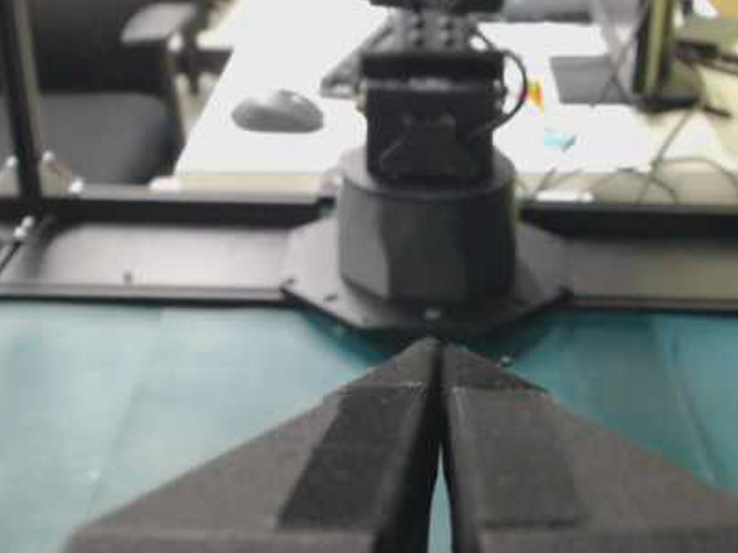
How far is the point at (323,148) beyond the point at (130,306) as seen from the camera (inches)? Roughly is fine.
17 inches

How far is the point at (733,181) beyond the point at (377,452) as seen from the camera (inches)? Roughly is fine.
40 inches

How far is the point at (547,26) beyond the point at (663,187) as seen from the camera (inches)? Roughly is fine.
18 inches

